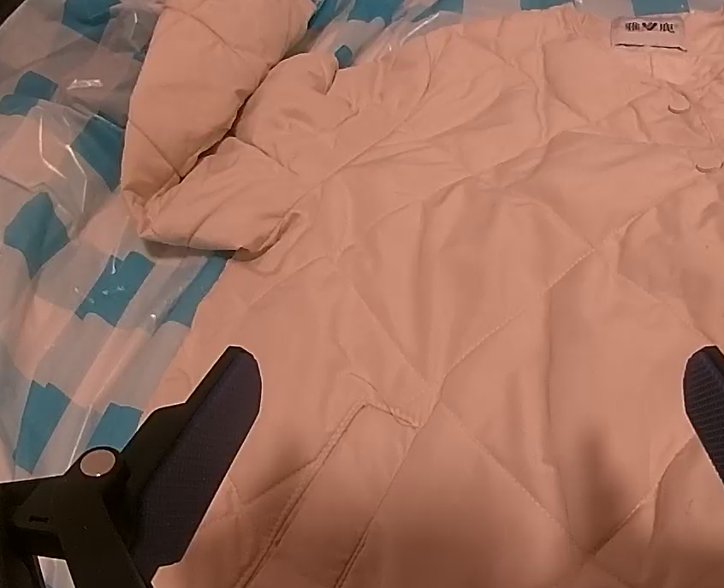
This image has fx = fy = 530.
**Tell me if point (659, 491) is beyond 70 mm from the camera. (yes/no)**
yes

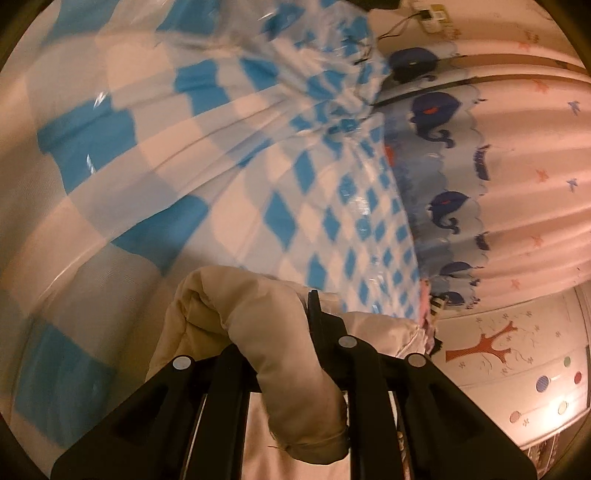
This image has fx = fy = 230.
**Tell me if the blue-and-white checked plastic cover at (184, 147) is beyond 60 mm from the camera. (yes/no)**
yes

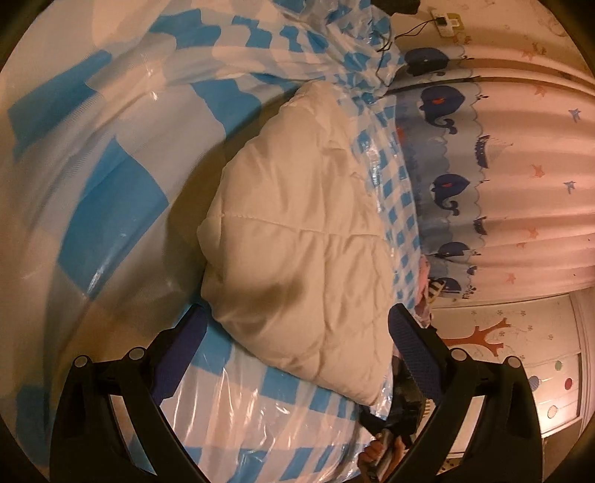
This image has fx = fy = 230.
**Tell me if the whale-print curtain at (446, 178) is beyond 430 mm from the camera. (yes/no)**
yes

